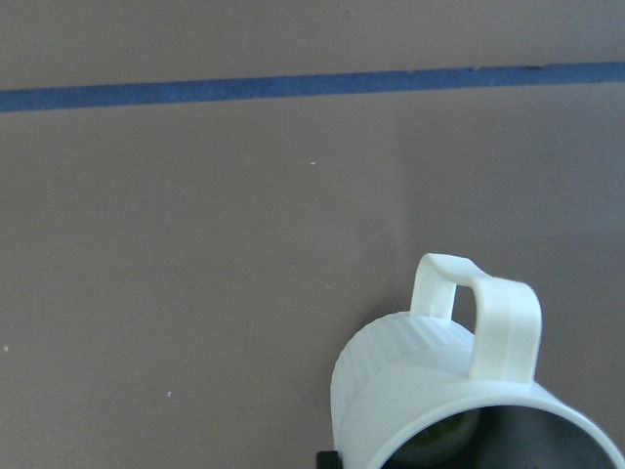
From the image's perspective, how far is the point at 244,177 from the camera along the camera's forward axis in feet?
0.710

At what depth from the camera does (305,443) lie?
22.3 centimetres

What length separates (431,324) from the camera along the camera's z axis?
199 mm

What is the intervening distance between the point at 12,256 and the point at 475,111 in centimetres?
23.0

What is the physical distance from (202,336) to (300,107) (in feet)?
0.390

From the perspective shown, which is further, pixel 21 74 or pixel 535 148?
pixel 535 148

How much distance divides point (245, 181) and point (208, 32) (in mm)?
71

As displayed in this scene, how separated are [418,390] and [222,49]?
0.170 m

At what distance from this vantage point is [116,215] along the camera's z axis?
21.2cm

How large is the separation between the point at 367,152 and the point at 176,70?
98 millimetres

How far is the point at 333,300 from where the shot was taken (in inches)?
8.74

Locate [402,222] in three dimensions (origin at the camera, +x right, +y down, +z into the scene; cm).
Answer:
(4.4, -0.7, 22.3)

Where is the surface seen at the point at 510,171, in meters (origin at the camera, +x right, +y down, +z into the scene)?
(0.098, -0.033, 0.227)

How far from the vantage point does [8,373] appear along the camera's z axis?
0.693 ft

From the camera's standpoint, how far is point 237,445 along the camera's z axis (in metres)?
0.221

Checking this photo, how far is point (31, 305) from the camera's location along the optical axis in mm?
211

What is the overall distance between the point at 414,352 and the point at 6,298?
0.185 m

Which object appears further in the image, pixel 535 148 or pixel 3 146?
pixel 535 148

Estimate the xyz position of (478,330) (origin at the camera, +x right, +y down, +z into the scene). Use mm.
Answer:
(55, 31, 150)

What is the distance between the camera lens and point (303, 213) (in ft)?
0.719
